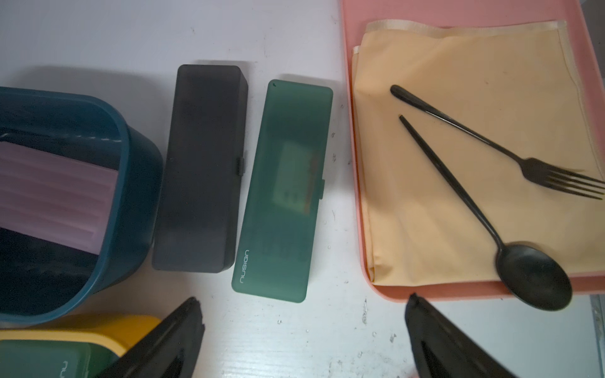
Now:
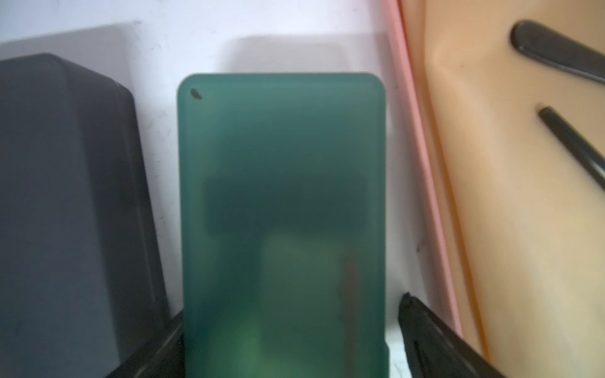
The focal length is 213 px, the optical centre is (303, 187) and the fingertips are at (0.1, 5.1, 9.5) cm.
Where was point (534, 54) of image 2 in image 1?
[399, 97]
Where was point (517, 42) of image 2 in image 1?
[392, 91]
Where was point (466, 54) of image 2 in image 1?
[371, 91]
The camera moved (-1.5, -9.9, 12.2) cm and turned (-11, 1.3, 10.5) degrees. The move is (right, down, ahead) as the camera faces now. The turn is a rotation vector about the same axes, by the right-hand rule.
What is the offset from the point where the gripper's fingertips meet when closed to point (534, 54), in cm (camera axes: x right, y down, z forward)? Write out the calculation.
Match in image 1: (399, 97)
Lens distortion: small
With the camera's turn undone = (399, 97) rotated by (11, -1.3, -10.5) degrees = (380, 27)
Disparity in x = 380 - 534 = -154 px
Pixels from centre = 380 - 303 = 77 px
Depth = (focal length × move right - pixels from centre × move ahead) / disparity = (213 × (-1.5) - 77 × 12.2) / (-154) = (-319.5 - 939.4) / (-154) = -1258.9 / (-154) = 8.2 cm
Right of the camera ≈ 9.0 cm
Down from the camera ≈ -4.8 cm
Offset = (right, down, depth) - fingertips = (9.0, -4.8, 8.2) - (0.1, 5.1, 9.5) = (8.9, -9.9, -1.3) cm
Would closing now pinch that exact spot? no
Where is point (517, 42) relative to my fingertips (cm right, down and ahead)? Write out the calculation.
Match in image 1: (392, 91)
Lens distortion: small
With the camera's turn undone = (392, 91) rotated by (11, -1.3, -10.5) degrees = (372, 21)
Disparity in x = 372 - 517 = -145 px
Pixels from centre = 372 - 303 = 69 px
Depth = (focal length × move right - pixels from centre × move ahead) / disparity = (213 × (-1.5) - 69 × 12.2) / (-145) = (-319.5 - 841.8) / (-145) = -1161.3 / (-145) = 8.0 cm
Right of the camera ≈ 8.1 cm
Down from the camera ≈ -5.1 cm
Offset = (right, down, depth) - fingertips = (8.1, -5.1, 8.0) - (0.1, 5.1, 9.5) = (8.0, -10.2, -1.5) cm
Would closing now pinch that exact spot? no
